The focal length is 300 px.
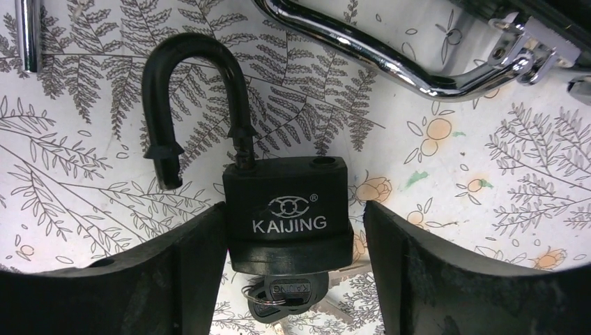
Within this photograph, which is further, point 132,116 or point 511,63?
point 132,116

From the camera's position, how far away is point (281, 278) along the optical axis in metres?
0.146

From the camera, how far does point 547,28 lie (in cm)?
9.8

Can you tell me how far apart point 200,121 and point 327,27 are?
66 mm

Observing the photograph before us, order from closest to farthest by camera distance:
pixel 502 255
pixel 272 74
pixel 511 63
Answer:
pixel 511 63 < pixel 272 74 < pixel 502 255

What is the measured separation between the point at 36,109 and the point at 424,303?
159 millimetres

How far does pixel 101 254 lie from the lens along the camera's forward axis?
0.153m

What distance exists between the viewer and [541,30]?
0.321ft

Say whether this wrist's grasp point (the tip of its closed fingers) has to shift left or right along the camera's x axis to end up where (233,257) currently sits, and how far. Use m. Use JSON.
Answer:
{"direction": "left", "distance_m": 0.028}

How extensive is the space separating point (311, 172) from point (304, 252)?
0.035 m

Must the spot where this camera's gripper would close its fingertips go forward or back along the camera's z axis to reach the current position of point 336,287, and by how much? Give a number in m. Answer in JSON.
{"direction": "forward", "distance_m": 0.033}

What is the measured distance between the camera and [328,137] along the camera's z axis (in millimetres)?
143

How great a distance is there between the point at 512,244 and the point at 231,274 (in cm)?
17.2

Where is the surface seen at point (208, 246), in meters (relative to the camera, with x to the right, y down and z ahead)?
(-0.034, 0.029, 0.115)

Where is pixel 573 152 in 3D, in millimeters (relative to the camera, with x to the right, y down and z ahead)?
(150, -10, 163)

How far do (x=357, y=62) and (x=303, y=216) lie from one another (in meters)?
0.068

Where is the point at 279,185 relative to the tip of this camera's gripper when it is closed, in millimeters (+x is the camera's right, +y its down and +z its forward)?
(-7, -12, -26)

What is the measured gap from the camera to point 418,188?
16.0 cm

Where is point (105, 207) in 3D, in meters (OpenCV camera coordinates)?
(-0.092, 0.018, 0.143)

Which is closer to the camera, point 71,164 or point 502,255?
point 71,164

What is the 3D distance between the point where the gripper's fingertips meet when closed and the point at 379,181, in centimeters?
4.5

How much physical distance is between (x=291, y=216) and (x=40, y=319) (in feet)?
0.290

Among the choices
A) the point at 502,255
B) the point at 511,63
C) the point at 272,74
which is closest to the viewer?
the point at 511,63

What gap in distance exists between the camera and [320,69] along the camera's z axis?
0.129 meters

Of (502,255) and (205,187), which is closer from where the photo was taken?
(205,187)

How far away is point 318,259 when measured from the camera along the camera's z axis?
0.131 m

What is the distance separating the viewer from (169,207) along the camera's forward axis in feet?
0.483
